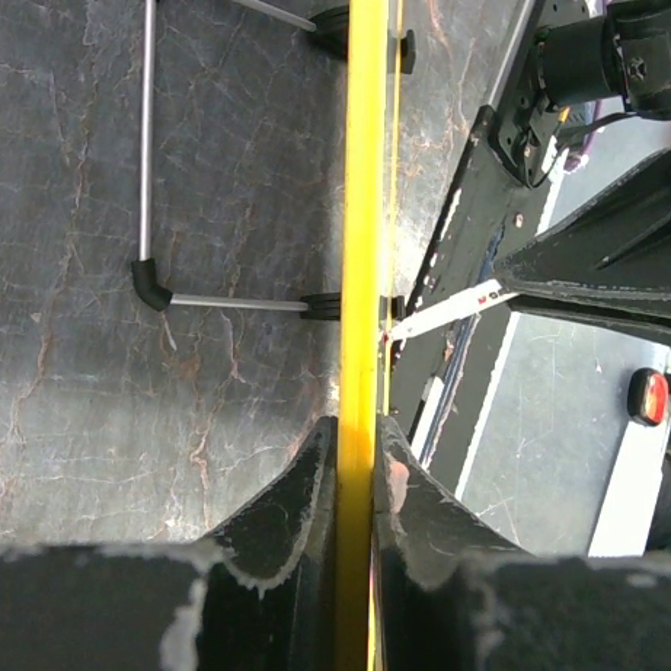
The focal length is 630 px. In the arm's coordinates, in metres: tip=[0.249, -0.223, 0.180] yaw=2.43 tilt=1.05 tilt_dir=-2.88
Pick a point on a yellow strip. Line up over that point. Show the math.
Yellow strip: at (354, 488)
Going straight down, the gripper lands at: (75, 372)
Error right in the picture ≈ -0.033 m, ignoring height (the point only appears right of the landing spot because of the viewpoint)
Error up in the picture ≈ 0.000 m
Picture right, in the arm's axes = (cos(yaw), sin(yaw)) = (cos(2.43), sin(2.43)) = (-0.757, 0.653)
Picture up, in the arm's axes = (-sin(yaw), cos(yaw)) = (-0.653, -0.757)
Move = error right × picture right + error up × picture up = -0.033 × (-0.757, 0.653) + 0.000 × (-0.653, -0.757) = (0.025, -0.022) m
Target = tip + move = (0.249, -0.223) + (0.025, -0.022) = (0.274, -0.245) m
Length of the move = √(0.025² + (-0.022)²) = 0.033 m
Lined up to begin with (within 0.02 m)? 0.033 ≥ 0.02, so no
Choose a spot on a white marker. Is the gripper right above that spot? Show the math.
White marker: at (482, 297)
Going straight down, the gripper lands at: (75, 372)
Error right in the picture ≈ 0.107 m
Error up in the picture ≈ 0.031 m
Picture right, in the arm's axes = (cos(yaw), sin(yaw)) = (cos(2.43), sin(2.43)) = (-0.757, 0.653)
Picture up, in the arm's axes = (-sin(yaw), cos(yaw)) = (-0.653, -0.757)
Move = error right × picture right + error up × picture up = 0.107 × (-0.757, 0.653) + 0.031 × (-0.653, -0.757) = (-0.101, 0.046) m
Target = tip + move = (0.249, -0.223) + (-0.101, 0.046) = (0.148, -0.177) m
Length of the move = √((-0.101)² + 0.046²) = 0.111 m
Lined up (within 0.02 m)? 0.111 ≥ 0.02, so no
